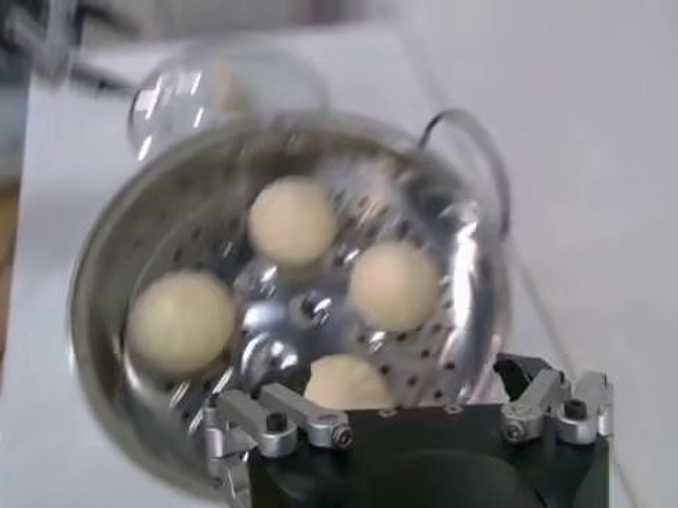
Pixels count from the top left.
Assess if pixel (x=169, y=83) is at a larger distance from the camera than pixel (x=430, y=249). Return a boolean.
true
